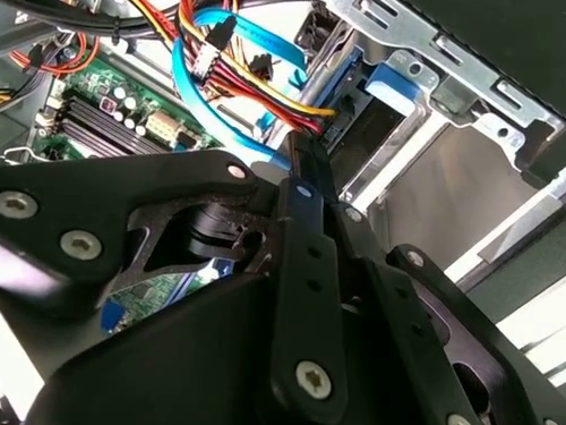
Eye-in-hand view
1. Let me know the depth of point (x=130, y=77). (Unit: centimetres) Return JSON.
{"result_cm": 31.0}
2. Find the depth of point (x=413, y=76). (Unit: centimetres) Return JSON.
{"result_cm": 13.7}
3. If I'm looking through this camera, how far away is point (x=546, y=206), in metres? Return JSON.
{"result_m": 0.144}
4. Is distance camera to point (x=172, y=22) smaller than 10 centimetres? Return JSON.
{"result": false}
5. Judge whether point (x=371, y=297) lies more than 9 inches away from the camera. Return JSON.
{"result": false}
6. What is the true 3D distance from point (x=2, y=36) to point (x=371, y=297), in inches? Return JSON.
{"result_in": 9.6}
